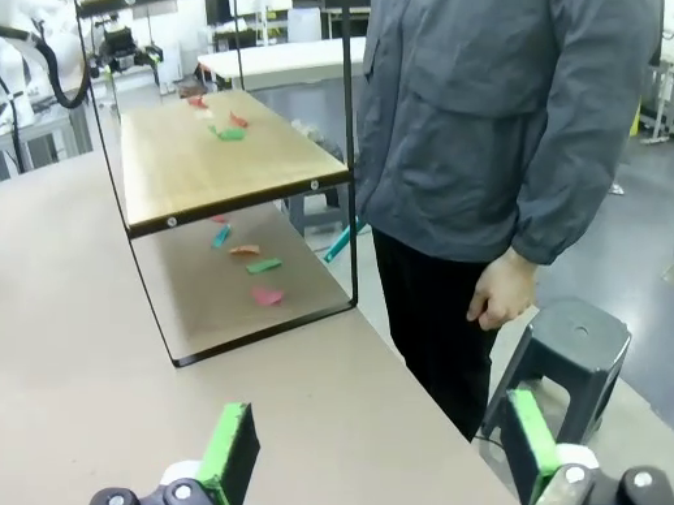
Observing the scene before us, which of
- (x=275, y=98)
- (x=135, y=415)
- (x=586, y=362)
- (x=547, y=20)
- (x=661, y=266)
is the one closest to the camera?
(x=135, y=415)

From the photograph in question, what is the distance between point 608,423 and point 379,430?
117.2cm

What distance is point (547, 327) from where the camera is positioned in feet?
3.574

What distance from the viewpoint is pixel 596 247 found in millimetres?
2005

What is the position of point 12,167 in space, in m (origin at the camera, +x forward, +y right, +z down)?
(2.066, -1.744, -0.474)

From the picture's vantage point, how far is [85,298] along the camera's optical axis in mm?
543

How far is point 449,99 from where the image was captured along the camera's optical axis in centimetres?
53.4

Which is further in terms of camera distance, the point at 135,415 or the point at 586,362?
the point at 586,362

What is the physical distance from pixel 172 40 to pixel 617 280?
5.798 metres

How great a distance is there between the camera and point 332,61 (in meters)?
1.824

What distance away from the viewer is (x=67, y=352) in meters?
0.461

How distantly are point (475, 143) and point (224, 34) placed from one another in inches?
198.71

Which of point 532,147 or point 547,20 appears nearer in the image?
point 547,20

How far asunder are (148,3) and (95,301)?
388 millimetres

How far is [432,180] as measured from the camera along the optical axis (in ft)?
1.977

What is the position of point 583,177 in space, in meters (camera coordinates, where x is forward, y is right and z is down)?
(0.471, 0.275, -0.087)

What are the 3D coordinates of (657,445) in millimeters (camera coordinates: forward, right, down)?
(1078, 953, 569)

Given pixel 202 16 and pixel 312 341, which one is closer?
pixel 312 341

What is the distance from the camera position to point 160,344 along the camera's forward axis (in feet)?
1.549

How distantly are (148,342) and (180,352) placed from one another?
42 millimetres

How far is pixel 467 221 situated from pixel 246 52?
1.907 meters

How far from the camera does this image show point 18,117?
6.134 ft

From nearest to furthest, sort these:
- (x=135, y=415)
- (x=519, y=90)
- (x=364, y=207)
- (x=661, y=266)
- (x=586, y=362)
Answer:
(x=135, y=415) < (x=519, y=90) < (x=364, y=207) < (x=586, y=362) < (x=661, y=266)
